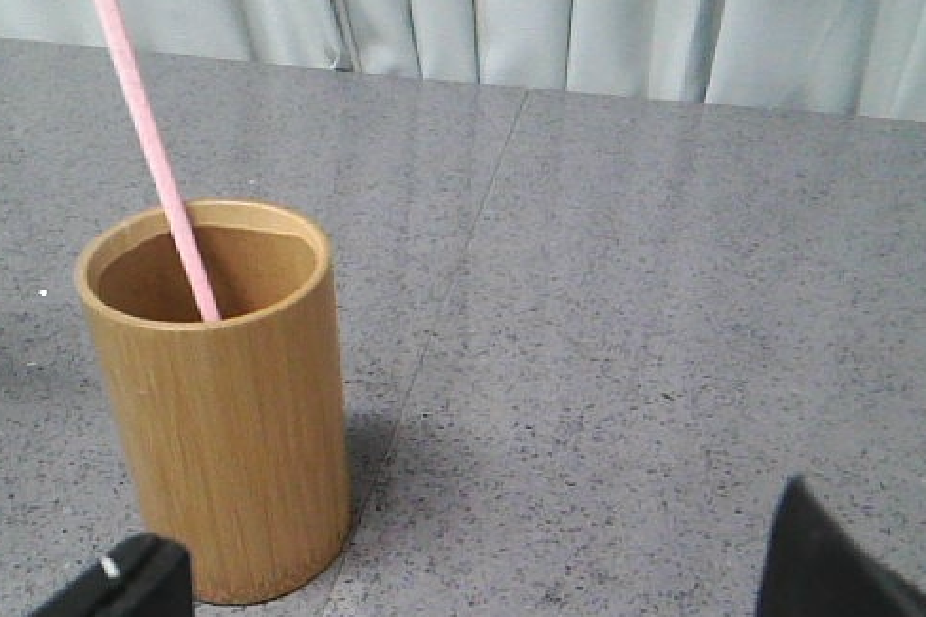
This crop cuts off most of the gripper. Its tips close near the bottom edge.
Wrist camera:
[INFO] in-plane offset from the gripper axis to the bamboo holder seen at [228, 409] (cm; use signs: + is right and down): [-7.6, 5.6]
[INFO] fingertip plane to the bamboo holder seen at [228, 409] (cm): 17.5
